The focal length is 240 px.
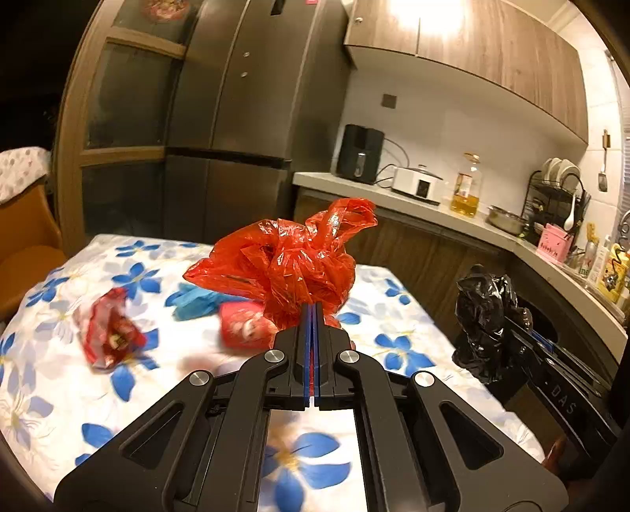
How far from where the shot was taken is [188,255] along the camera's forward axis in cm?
44.4

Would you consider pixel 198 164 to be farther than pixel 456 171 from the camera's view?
No

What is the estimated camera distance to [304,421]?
0.623 feet

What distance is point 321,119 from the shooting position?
102.2 centimetres

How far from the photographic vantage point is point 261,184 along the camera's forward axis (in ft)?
2.88

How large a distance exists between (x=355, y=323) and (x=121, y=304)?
319 millimetres

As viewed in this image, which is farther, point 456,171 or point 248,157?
point 456,171

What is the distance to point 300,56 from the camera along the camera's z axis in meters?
0.67

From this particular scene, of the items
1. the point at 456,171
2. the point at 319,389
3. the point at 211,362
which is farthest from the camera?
the point at 456,171

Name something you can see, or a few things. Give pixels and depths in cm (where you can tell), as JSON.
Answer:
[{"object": "crumpled red plastic bag", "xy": [283, 260], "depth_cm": 13.3}, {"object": "blue glove", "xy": [195, 301], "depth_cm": 28.0}, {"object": "red snack wrapper", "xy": [108, 329]}, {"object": "flowered table", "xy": [58, 394]}]

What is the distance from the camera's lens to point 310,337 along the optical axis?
96 millimetres

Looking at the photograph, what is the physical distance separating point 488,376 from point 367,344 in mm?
197

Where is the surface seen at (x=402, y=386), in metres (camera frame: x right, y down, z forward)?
(0.032, 0.049, 0.072)

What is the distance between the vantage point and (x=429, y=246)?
0.87 meters

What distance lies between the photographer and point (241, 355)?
0.829 feet

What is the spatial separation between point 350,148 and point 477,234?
0.73m

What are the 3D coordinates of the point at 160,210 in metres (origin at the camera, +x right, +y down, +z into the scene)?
(-0.839, -0.222, 1.129)

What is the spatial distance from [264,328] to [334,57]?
1218 millimetres
